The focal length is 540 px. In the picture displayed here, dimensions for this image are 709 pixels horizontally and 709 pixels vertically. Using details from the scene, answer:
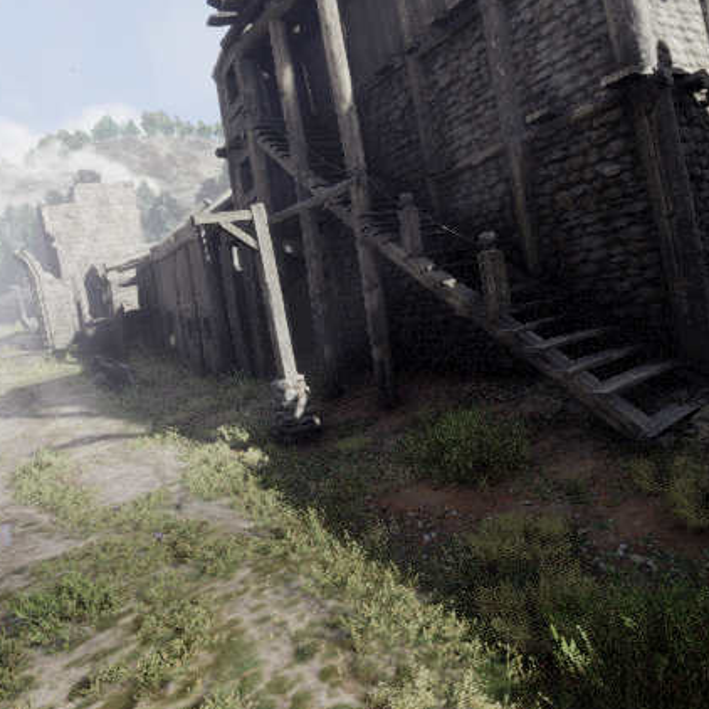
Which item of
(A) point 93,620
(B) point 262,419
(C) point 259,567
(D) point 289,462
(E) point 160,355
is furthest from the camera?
(E) point 160,355

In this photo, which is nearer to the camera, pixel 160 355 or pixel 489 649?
pixel 489 649

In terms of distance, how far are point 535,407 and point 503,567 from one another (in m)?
5.10

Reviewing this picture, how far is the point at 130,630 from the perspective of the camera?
17.1 feet

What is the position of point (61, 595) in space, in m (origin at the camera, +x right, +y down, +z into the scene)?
(-3.04, 2.47, 5.55)

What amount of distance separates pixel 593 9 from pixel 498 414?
709cm

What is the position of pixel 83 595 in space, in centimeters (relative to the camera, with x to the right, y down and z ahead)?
(-282, 247, 557)

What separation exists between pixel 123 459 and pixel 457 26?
11.5 metres

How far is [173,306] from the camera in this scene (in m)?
24.6

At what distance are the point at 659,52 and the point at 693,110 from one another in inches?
42.9

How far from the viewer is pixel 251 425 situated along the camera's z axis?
11.5m

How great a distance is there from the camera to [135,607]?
5.62 metres

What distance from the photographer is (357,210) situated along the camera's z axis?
1158 cm

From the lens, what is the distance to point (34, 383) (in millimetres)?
23616

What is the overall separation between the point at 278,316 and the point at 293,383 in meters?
1.39

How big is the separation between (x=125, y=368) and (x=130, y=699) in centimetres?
1680

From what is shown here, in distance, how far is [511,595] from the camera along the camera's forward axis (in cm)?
476

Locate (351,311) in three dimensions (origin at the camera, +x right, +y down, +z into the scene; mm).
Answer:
(-143, -1356, 16482)

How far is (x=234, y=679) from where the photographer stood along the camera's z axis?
14.2 ft

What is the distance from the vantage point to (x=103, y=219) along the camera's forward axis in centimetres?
3670

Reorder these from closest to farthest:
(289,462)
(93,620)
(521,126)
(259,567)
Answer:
(93,620)
(259,567)
(289,462)
(521,126)

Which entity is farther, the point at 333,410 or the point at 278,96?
the point at 278,96

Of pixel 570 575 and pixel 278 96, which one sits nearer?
pixel 570 575
